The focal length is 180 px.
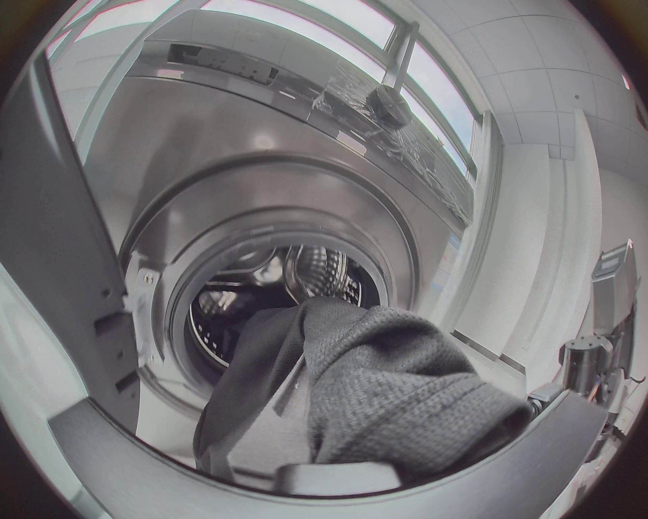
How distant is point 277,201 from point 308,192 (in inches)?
1.30

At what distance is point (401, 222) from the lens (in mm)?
225

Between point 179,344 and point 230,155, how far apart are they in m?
0.210

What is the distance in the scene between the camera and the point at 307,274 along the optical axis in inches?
20.07

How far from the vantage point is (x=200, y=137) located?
0.113 m

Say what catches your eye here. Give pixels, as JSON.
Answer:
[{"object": "cloth", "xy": [391, 399]}]

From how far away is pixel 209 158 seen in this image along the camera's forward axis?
12.2cm

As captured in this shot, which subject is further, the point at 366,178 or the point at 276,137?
the point at 366,178

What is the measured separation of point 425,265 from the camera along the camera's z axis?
27.2 cm

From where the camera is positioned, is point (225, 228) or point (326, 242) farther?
point (326, 242)

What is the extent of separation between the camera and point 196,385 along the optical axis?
17.8 cm

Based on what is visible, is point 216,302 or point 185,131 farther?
point 216,302

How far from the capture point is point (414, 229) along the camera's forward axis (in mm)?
237

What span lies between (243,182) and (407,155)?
192 millimetres

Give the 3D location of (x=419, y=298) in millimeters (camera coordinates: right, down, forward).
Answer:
(176, 72, 294)

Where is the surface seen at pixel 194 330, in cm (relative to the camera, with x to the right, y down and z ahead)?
(-20.3, 11.3, 22.7)

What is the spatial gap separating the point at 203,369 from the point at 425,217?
40.2 cm

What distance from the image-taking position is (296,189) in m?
0.166
